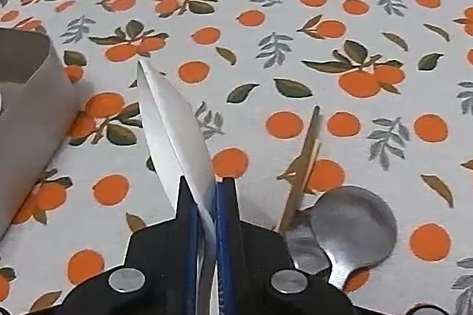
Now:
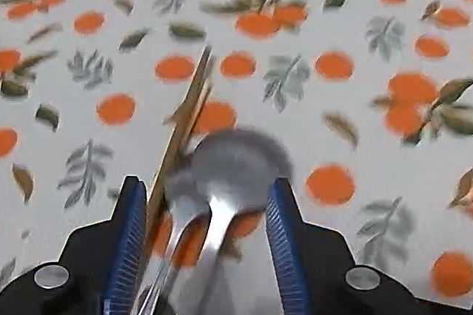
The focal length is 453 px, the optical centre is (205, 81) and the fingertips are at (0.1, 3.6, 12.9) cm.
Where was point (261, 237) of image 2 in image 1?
[369, 289]
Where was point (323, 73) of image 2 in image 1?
[421, 135]
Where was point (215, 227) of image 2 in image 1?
[334, 281]
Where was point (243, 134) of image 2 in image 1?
[353, 193]
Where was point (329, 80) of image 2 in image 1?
[427, 141]
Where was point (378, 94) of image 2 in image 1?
[470, 157]
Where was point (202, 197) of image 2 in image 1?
[322, 254]
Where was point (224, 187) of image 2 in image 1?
[341, 245]
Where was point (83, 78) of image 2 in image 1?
[194, 128]
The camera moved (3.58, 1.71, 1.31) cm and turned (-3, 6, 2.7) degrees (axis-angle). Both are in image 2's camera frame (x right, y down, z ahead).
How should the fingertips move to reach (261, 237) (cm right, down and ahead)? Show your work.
Same point in image 1: (369, 289)
Lens distortion: too large to triangulate
Estimated depth ≈ 17.7 cm
Right of the camera ≈ 2.3 cm
Down from the camera ≈ 6.4 cm
From the fingertips = (right, down, depth) − fingertips = (2.3, 6.4, 17.7) − (0.1, 3.6, 12.9) = (2.2, 2.8, 4.8) cm
Between the fingers? no
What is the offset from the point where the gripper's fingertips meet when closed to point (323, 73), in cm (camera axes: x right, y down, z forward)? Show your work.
Same point in image 1: (421, 135)
Lens distortion: too large to triangulate
Estimated depth ≈ 23.6 cm
Right of the camera ≈ 6.3 cm
Down from the camera ≈ -0.4 cm
From the fingertips = (right, down, depth) − fingertips = (6.3, -0.4, 23.6) − (0.1, 3.6, 12.9) = (6.2, -4.0, 10.7) cm
Between the fingers? no
